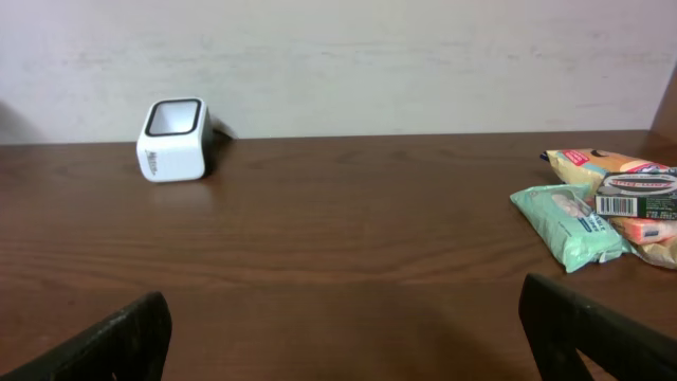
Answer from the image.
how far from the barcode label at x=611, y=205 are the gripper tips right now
35.5 cm.
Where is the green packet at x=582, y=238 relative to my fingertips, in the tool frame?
23.2 cm to the right, 10.5 cm down, 20.3 cm forward.
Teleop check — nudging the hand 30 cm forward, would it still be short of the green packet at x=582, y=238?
No.
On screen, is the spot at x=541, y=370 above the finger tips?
No.
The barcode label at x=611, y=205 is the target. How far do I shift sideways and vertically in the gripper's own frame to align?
26.5 cm to the right, 8.0 cm down.
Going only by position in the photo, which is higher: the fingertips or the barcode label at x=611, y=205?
The barcode label at x=611, y=205.
